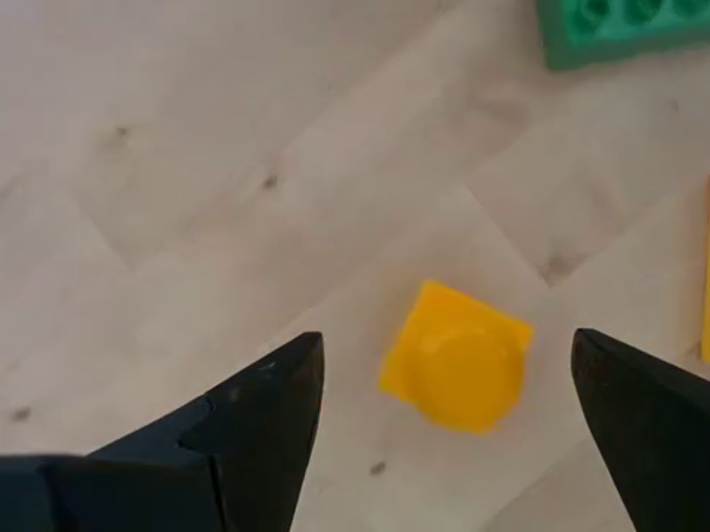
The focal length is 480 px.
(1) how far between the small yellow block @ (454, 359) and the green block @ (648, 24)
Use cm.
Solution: About 11 centimeters, straight-line.
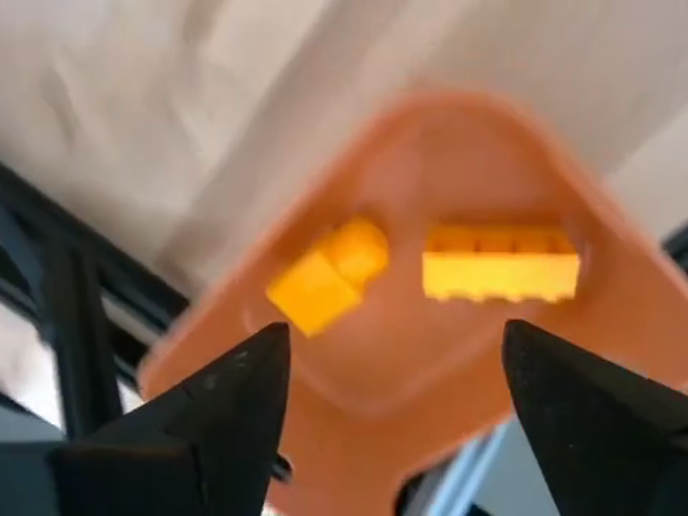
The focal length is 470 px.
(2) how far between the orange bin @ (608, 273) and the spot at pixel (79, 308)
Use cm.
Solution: About 25 centimeters, straight-line.
